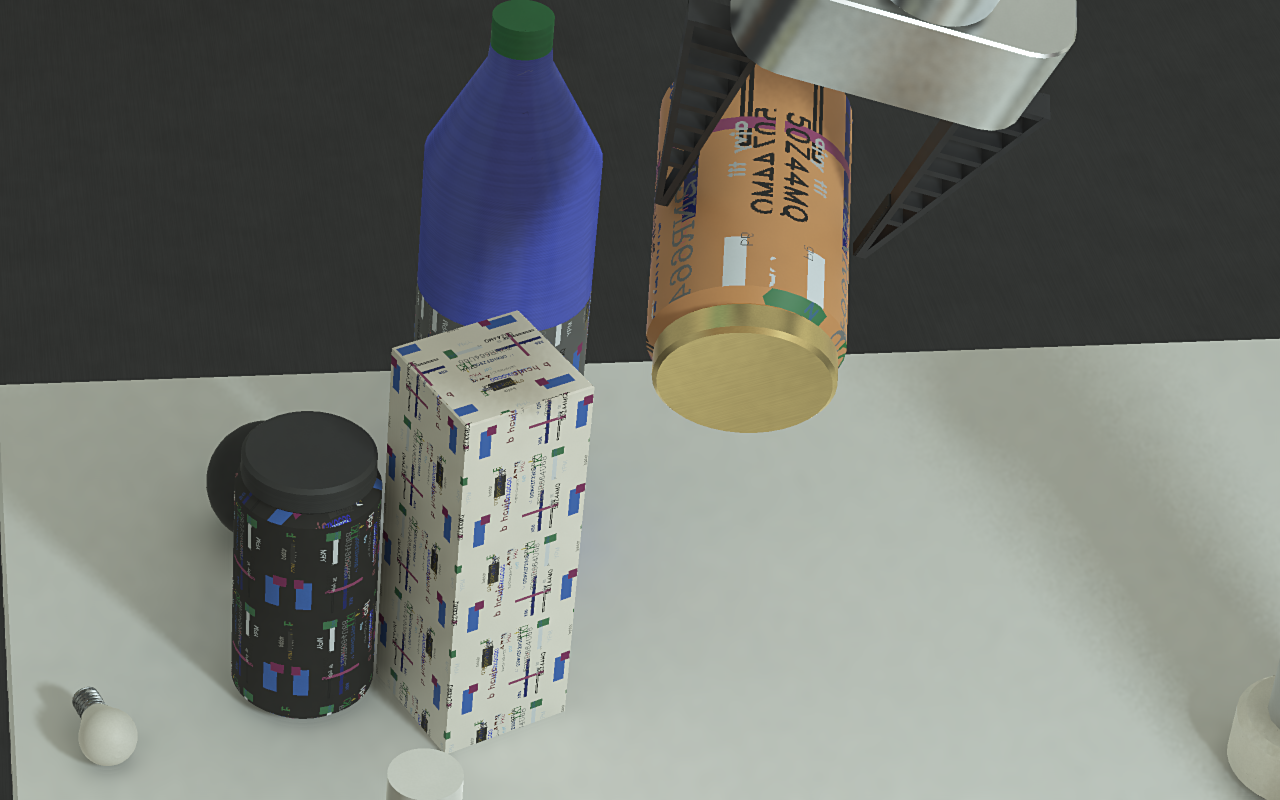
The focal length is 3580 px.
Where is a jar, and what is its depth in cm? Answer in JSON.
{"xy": [755, 261], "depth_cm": 146.8}
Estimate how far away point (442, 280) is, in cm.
177.0
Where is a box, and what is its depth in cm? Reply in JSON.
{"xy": [481, 528], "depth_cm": 167.5}
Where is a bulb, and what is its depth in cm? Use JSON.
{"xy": [103, 729], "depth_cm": 171.0}
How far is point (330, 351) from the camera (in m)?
3.262
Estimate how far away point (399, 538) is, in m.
1.728
